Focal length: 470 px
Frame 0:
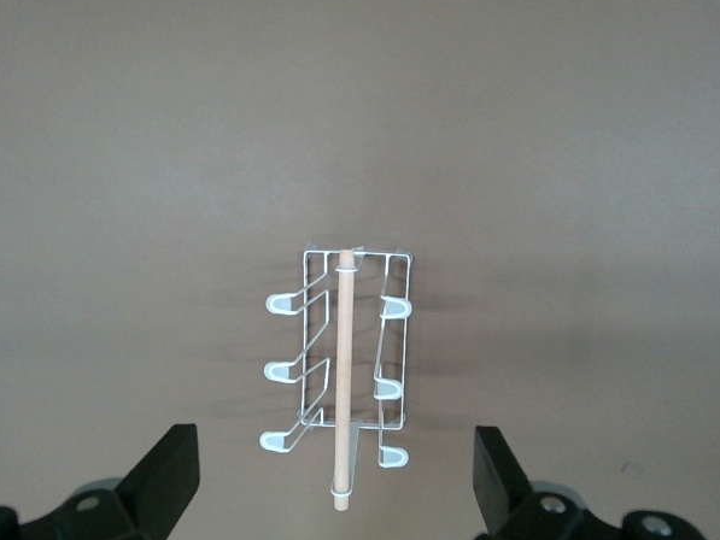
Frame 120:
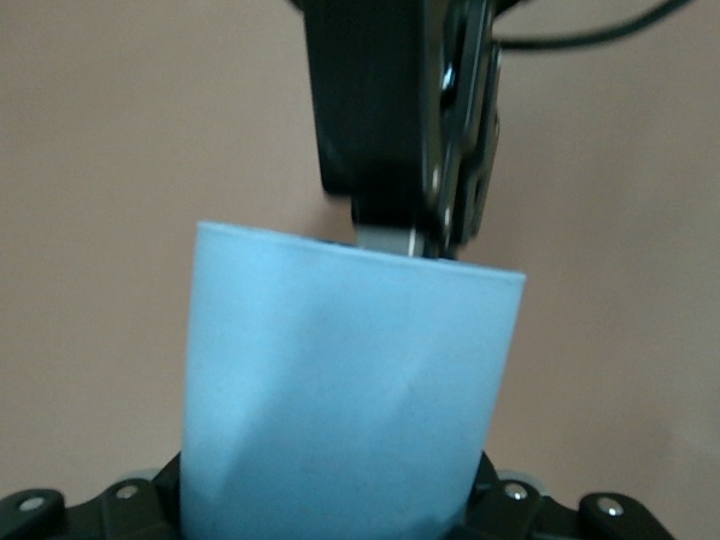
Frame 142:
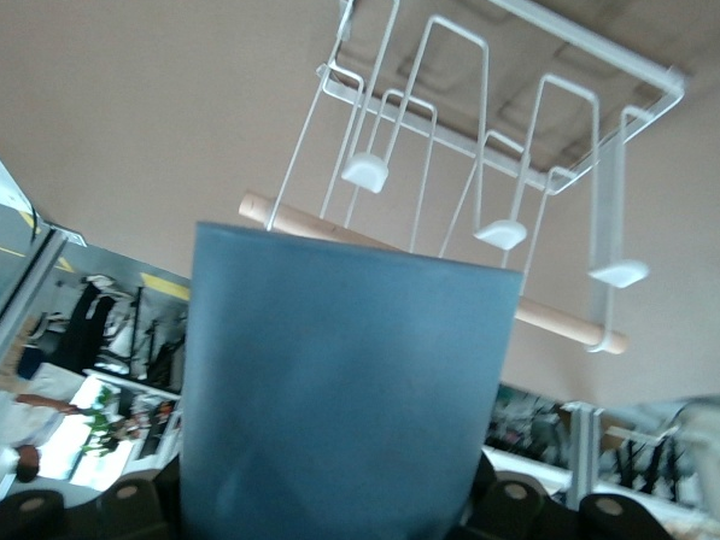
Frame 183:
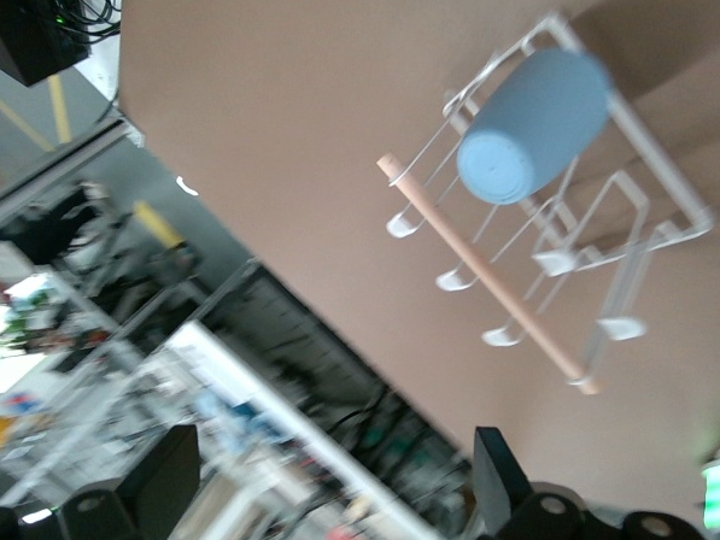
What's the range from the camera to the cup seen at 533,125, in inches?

10.9 inches

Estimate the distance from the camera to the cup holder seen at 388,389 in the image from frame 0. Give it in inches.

17.5 inches

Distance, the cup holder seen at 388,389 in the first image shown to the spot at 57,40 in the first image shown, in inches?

23.1 inches

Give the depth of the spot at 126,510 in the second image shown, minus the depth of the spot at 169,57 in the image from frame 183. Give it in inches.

-22.9 inches

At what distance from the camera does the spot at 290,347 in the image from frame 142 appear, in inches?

3.7 inches

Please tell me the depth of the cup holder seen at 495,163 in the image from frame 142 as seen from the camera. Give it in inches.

16.2 inches

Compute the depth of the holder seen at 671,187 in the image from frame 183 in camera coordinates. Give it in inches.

15.7 inches

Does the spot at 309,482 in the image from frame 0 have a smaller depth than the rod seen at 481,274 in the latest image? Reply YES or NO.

NO

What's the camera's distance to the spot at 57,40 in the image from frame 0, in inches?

23.1 inches

